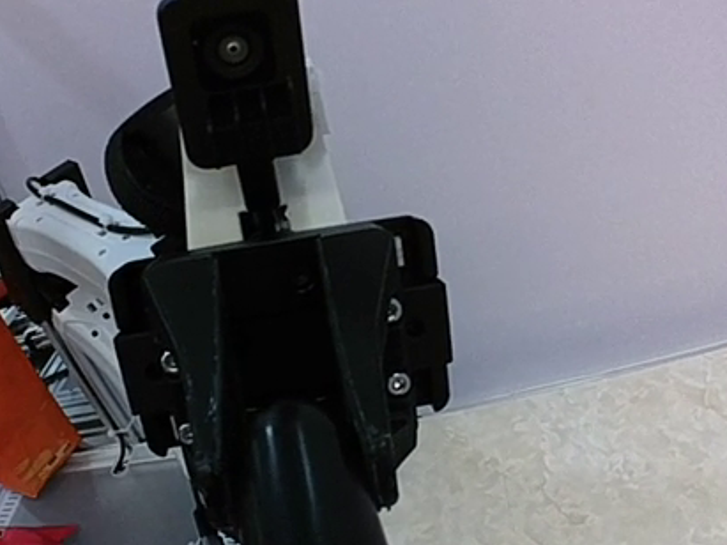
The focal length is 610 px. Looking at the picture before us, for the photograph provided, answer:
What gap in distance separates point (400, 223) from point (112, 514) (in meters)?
0.636

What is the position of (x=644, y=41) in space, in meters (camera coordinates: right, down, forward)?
(0.271, -0.224, 0.512)

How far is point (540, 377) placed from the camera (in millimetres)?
707

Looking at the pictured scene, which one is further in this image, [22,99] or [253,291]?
[22,99]

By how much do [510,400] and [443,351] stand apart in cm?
49.6

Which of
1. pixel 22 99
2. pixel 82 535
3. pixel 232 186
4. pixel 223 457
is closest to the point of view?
pixel 223 457

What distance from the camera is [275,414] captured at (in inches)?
4.17

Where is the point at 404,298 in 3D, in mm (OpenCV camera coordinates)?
(12, 8, 183)

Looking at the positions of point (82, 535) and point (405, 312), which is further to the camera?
point (82, 535)

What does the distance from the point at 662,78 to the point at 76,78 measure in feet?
1.888

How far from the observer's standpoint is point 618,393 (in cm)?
61.7

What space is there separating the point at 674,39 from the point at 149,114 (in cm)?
50.7

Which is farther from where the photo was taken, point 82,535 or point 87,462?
point 87,462

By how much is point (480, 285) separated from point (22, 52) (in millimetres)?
541

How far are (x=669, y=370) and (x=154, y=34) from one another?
643mm

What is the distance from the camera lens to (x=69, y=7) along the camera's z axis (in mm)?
496

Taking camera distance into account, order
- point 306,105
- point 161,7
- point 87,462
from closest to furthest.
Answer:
point 161,7
point 306,105
point 87,462

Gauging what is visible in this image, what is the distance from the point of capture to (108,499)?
2.192ft

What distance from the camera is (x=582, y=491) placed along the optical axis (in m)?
0.522

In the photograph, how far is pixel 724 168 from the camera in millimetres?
571

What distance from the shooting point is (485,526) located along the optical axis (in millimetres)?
520

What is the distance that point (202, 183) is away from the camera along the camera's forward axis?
0.179 m

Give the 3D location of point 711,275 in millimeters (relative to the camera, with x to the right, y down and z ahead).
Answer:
(412, -3, 634)
